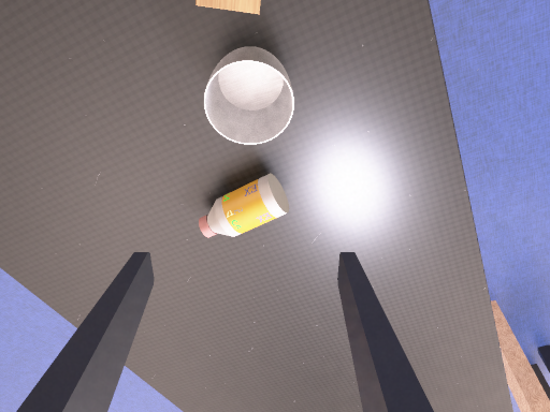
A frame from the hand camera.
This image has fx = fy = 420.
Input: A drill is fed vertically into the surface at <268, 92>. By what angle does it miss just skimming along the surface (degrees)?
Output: 90
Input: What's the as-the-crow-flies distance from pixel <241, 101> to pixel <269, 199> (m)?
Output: 0.123
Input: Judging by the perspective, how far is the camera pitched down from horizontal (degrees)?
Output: 51
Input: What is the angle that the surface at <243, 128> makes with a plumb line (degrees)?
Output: 5
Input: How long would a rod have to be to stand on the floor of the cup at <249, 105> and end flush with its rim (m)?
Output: 0.065
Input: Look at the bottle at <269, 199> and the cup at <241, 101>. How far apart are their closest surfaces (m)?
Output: 0.074
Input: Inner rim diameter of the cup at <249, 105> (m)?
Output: 0.089
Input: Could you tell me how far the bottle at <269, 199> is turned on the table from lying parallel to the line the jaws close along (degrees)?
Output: 30
